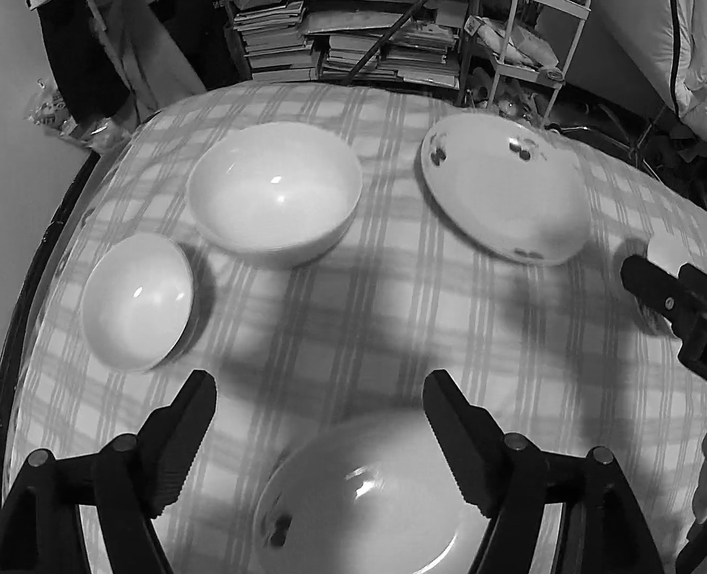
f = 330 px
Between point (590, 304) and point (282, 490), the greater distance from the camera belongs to point (590, 304).
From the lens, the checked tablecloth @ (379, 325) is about 9.9 inches away.
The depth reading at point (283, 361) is 9.5 inches.
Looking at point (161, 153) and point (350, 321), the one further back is point (161, 153).
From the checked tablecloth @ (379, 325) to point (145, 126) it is 17.7 inches.
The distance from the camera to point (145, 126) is 15.2 inches.
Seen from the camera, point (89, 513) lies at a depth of 7.0 inches.
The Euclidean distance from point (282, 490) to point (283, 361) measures 3.8 inches.
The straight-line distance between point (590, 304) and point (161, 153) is 20.1 inches.
